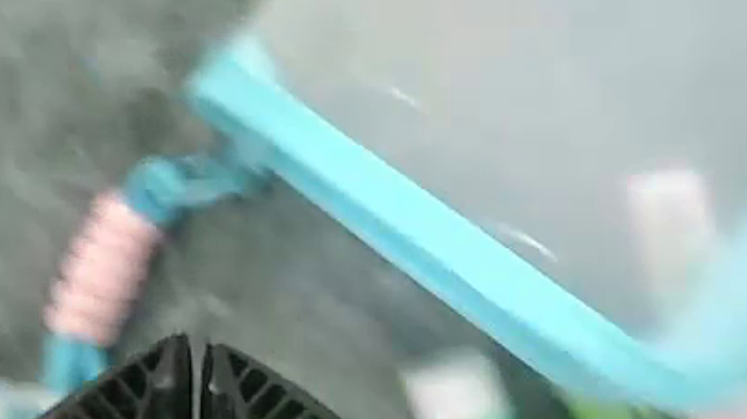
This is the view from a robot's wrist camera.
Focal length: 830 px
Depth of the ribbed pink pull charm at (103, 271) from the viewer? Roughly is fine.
8 in
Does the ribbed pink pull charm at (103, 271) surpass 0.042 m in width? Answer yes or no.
no
